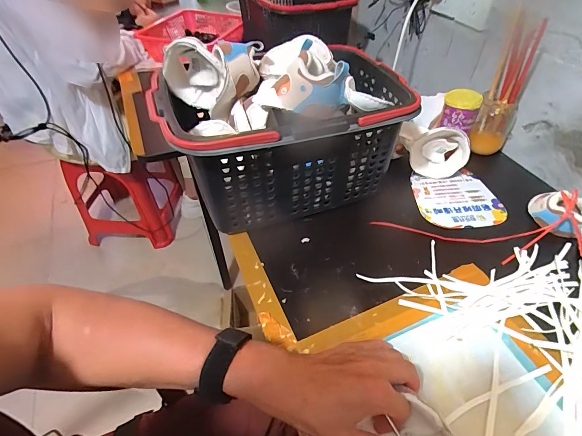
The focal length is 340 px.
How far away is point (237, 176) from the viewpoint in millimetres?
461

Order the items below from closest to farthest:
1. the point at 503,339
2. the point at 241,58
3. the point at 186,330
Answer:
the point at 186,330, the point at 503,339, the point at 241,58

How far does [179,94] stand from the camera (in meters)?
0.549

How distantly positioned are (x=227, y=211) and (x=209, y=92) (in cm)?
18.6

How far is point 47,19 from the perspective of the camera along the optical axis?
0.875m

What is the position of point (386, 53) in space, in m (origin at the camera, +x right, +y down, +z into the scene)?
(0.293, -0.504, 1.019)

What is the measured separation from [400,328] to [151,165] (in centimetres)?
138.2

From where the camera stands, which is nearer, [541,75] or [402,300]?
[402,300]

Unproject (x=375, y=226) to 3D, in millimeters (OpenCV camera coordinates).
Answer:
(140, 14, 544)

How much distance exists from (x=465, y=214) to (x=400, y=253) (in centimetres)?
16.1

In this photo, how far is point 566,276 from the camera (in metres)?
0.457

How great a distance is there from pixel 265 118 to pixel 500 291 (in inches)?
15.30

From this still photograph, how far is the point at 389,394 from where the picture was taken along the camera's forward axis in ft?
0.946

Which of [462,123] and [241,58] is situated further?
[462,123]

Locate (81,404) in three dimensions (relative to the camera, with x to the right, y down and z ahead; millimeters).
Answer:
(-603, 544, 1069)

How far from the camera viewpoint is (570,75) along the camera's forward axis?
54.0 centimetres

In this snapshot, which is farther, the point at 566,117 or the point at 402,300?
the point at 566,117

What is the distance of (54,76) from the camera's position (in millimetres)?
967

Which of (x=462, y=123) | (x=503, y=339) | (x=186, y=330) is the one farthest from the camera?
(x=462, y=123)

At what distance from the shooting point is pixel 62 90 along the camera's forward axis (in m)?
0.996

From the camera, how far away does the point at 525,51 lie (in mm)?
551

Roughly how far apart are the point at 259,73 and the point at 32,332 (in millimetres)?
411

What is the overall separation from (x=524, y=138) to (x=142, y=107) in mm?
974
